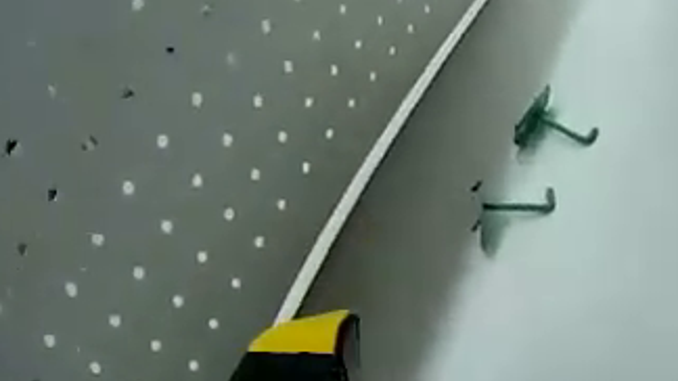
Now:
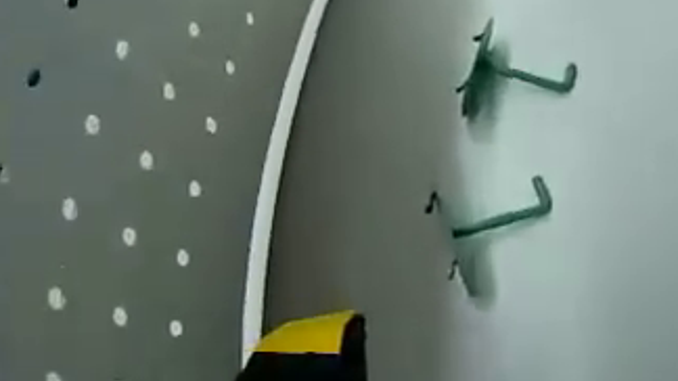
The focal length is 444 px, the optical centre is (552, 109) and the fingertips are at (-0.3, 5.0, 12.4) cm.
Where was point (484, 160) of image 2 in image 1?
[521, 174]
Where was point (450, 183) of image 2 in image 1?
[492, 180]
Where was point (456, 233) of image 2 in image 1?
[485, 206]
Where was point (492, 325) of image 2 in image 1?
[490, 269]
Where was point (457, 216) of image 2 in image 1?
[490, 197]
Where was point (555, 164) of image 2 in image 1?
[566, 184]
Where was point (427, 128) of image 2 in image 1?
[486, 146]
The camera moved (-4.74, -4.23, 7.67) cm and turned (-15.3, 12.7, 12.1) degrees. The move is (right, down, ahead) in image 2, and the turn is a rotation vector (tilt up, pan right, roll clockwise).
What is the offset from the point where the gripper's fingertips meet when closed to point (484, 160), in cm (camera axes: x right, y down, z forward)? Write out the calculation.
Match in image 1: (521, 174)
Lens distortion: small
Without the rotation = (521, 174) rotated by (15.3, -12.7, -12.1) degrees = (422, 71)
Shift in y = 71 - 160 = -89 px
Pixels from centre = 71 - 109 = -38 px
Depth = (focal length · move down - pixels from centre · move ahead) / shift = (444 · (-4.23) - (-38) · 7.67) / (-89) = (-1878.12 - (-291.46)) / (-89) = -1586.66 / (-89) = 17.8 cm
Right of the camera = (x - centre x) · depth / focal length = (484 - 552) · 17.8 / 444 = -2.7 cm
Down from the camera = (y - centre y) · depth / focal length = (160 - 109) · 17.8 / 444 = 2.0 cm
From the fingertips = (right, down, depth) - fingertips = (-2.7, 2.0, 17.8) - (-0.3, 5.0, 12.4) = (-2.4, -3.0, 5.4) cm
Is that point where the fingertips would close? no
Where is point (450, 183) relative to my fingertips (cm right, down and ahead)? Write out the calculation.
Match in image 1: (492, 180)
Lens distortion: small
Without the rotation = (492, 180) rotated by (15.3, -12.7, -12.1) degrees = (393, 84)
Shift in y = 84 - 183 = -99 px
Pixels from centre = 84 - 109 = -25 px
Depth = (focal length · move down - pixels from centre · move ahead) / shift = (444 · (-4.23) - (-25) · 7.67) / (-99) = (-1878.12 - (-191.75)) / (-99) = -1686.37 / (-99) = 17.0 cm
Right of the camera = (x - centre x) · depth / focal length = (450 - 552) · 17.0 / 444 = -3.9 cm
Down from the camera = (y - centre y) · depth / focal length = (183 - 109) · 17.0 / 444 = 2.8 cm
From the fingertips = (right, down, depth) - fingertips = (-3.9, 2.8, 17.0) - (-0.3, 5.0, 12.4) = (-3.6, -2.2, 4.6) cm
Is that point where the fingertips would close? no
